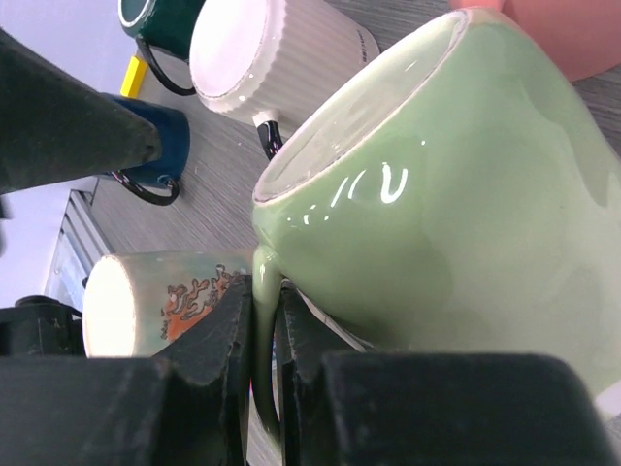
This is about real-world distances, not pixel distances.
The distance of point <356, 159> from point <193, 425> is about 5.5 cm.
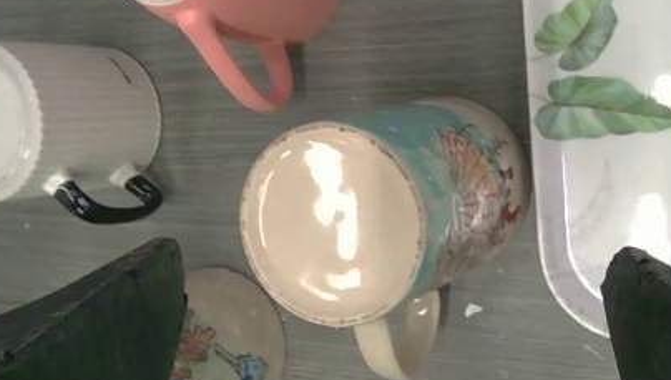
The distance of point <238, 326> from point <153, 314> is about 27.4 cm.
